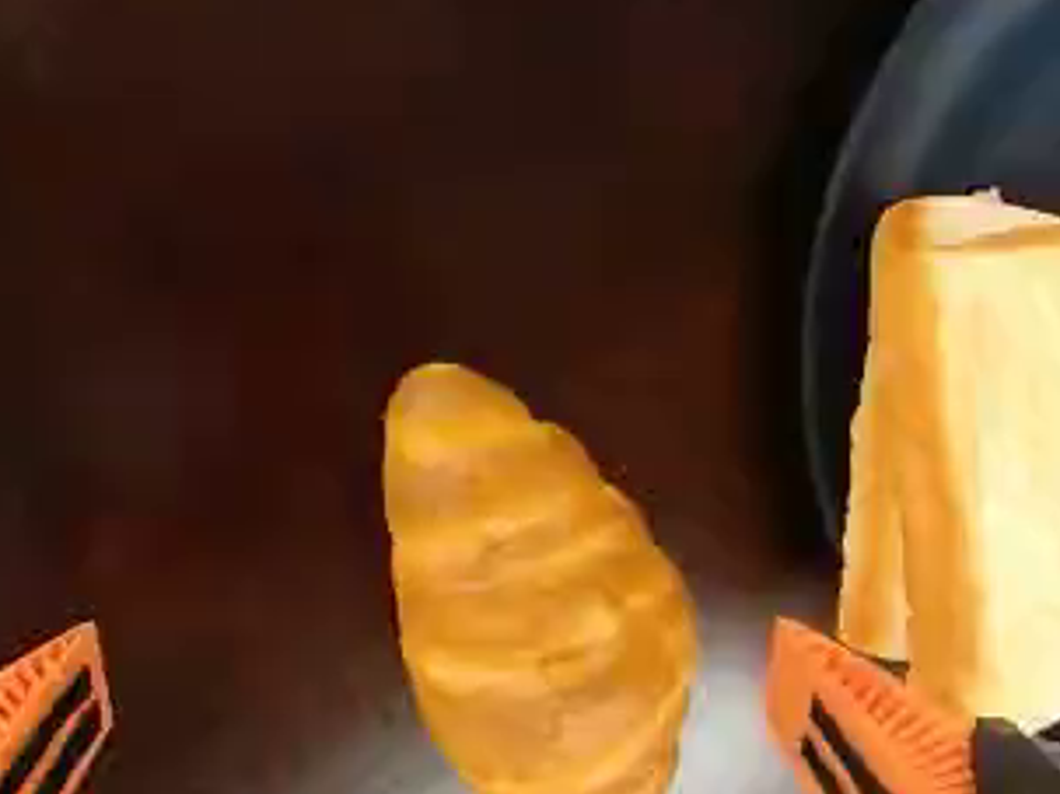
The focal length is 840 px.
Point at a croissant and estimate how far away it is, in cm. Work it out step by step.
Position in the image: (536, 599)
Endpoints: (402, 649), (690, 613)
Size in pixels = sqrt((690 - 402)^2 + (649 - 613)^2) = 290 px
True size ≈ 6.6 cm
Depth = focal length * true size / size in pixels = 840 * 6.6 / 290 = 19.1 cm
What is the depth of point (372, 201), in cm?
19.5
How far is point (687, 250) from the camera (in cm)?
21.0
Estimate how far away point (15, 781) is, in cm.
14.2
